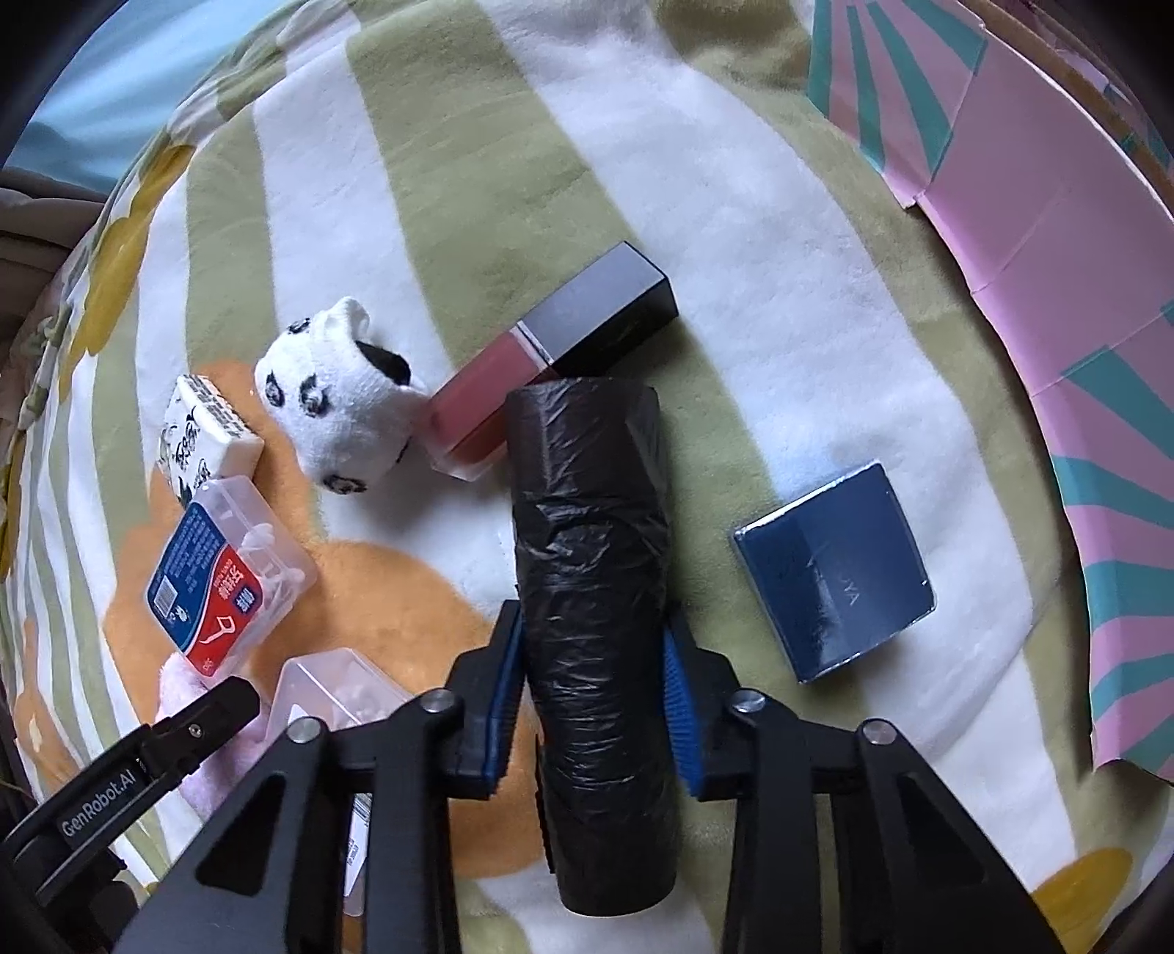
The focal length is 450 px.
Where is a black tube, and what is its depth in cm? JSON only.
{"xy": [588, 461], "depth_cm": 9.6}
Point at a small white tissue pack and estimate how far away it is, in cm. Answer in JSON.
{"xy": [205, 442], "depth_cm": 13.4}
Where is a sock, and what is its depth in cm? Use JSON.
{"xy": [344, 398], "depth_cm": 11.1}
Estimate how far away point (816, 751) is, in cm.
6.7
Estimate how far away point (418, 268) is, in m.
0.149
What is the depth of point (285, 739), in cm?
6.2
